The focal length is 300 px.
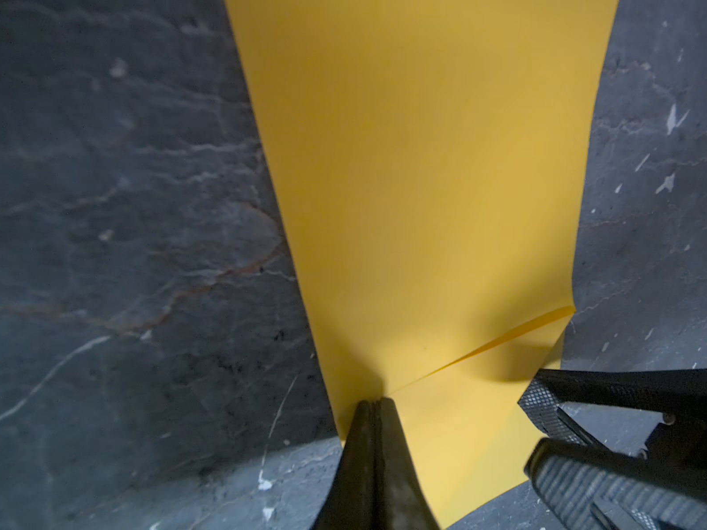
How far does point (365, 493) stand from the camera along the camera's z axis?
0.204ft

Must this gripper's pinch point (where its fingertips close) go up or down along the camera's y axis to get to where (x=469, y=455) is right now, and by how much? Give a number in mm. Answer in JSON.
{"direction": "down", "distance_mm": 28}

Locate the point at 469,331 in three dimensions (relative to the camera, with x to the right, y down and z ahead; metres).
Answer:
(0.039, 0.021, 0.098)

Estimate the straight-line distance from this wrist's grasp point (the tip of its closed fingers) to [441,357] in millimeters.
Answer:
30

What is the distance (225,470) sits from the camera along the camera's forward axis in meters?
0.088

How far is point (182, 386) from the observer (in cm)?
7.5

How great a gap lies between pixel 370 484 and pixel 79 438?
0.065 metres

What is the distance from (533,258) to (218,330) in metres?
0.098

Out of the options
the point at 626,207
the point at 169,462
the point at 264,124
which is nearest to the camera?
the point at 264,124

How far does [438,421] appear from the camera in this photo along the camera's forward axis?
0.358ft

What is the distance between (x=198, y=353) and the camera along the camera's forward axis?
0.073 metres

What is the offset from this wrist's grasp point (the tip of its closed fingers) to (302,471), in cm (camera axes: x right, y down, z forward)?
(-2.2, 1.4, 0.2)

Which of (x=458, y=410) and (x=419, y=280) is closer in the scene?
(x=419, y=280)

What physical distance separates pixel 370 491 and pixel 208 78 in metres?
0.082

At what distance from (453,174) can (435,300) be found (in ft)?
0.115

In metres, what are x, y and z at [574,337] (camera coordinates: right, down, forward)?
(0.096, 0.029, 0.123)

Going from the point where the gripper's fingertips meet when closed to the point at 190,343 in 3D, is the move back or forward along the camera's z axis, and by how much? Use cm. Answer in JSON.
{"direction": "back", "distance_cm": 2.4}

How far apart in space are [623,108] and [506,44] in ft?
0.176

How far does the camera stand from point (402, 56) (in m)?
0.063

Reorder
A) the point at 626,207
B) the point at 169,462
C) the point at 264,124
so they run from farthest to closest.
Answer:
the point at 626,207, the point at 169,462, the point at 264,124

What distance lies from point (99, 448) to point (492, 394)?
11.9 cm

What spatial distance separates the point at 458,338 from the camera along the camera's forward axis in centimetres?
9.8

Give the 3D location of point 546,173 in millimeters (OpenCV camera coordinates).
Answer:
(60, -27, 86)

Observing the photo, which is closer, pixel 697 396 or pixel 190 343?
pixel 190 343

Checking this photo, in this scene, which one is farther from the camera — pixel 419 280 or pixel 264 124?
pixel 419 280

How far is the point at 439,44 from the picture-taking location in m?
0.064

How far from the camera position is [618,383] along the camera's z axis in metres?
0.104
